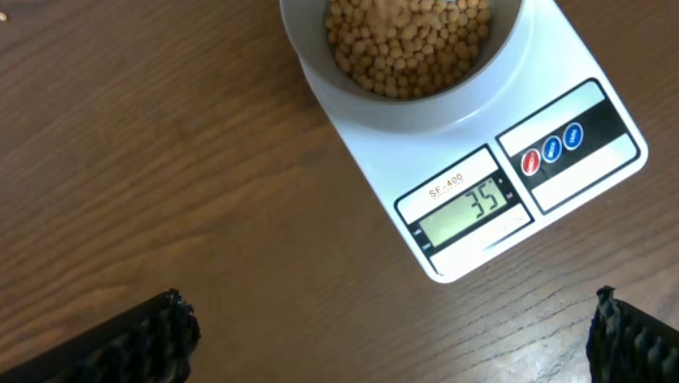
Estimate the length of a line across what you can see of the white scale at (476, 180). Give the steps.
Actual span: about 15.1 cm
Edge pixels: (367, 179), (585, 47)
Apparent span = sqrt((585 - 367)^2 + (179 - 47)^2) = 255 px
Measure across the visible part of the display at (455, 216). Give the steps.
Actual span: about 5.1 cm
Edge pixels: (427, 234), (499, 190)
Apparent span = sqrt((499 - 427)^2 + (234 - 190)^2) = 84 px
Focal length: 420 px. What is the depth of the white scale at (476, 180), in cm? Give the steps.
Depth = focal length * actual span / apparent span = 420 * 15.1 / 255 = 24.9 cm
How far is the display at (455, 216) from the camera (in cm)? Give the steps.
Depth = focal length * actual span / apparent span = 420 * 5.1 / 84 = 25.5 cm
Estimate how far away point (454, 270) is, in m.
0.259
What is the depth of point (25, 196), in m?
0.322
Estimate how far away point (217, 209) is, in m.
0.299
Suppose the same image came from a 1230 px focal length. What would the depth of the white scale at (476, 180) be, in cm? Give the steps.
Depth = focal length * actual span / apparent span = 1230 * 15.1 / 255 = 72.8 cm
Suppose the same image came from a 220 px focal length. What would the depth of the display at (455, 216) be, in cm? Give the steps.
Depth = focal length * actual span / apparent span = 220 * 5.1 / 84 = 13.4 cm
